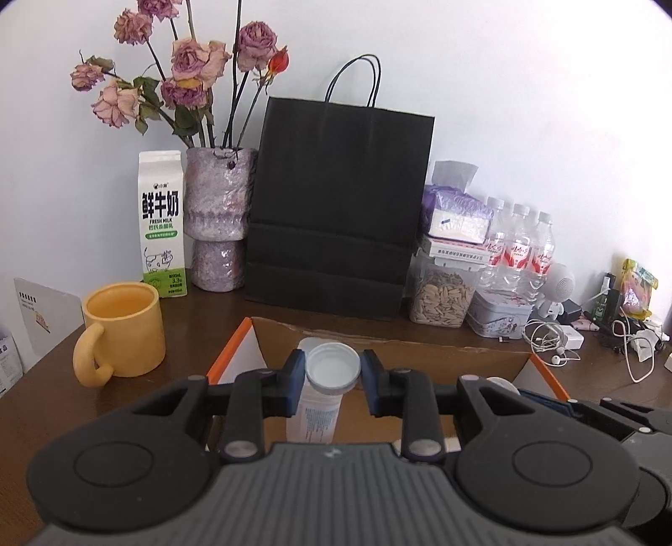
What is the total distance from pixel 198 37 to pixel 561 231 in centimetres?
86.3

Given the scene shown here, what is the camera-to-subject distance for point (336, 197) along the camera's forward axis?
45.4cm

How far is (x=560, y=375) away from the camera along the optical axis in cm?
38.9

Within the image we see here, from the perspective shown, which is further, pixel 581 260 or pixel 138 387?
pixel 581 260

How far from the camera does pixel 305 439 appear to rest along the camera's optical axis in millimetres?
238

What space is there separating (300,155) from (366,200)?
120 millimetres

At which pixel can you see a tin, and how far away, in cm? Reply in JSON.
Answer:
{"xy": [498, 313], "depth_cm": 47.4}

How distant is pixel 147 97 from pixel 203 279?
0.334 meters

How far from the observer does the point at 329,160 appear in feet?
1.440

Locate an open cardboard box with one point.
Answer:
(378,342)

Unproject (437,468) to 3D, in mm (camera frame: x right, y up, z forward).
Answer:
(21, -38, 52)

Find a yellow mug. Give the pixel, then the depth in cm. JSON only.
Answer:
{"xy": [122, 330], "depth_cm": 26.2}

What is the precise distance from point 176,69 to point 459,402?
17.49 inches

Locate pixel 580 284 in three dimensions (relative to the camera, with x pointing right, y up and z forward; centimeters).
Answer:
(60.0, -1.1, 59.0)

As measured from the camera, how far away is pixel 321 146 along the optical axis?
0.434m

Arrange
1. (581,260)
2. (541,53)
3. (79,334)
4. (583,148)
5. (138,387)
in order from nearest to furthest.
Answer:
(138,387) < (79,334) < (541,53) < (583,148) < (581,260)

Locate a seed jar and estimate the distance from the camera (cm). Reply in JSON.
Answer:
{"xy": [441, 294], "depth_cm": 48.5}

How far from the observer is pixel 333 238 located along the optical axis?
1.550 feet

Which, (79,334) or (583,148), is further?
(583,148)

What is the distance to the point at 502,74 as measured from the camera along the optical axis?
44.7 centimetres

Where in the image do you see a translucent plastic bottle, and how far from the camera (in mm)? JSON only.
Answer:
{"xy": [313, 414], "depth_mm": 226}

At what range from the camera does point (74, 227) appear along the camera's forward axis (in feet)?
1.969
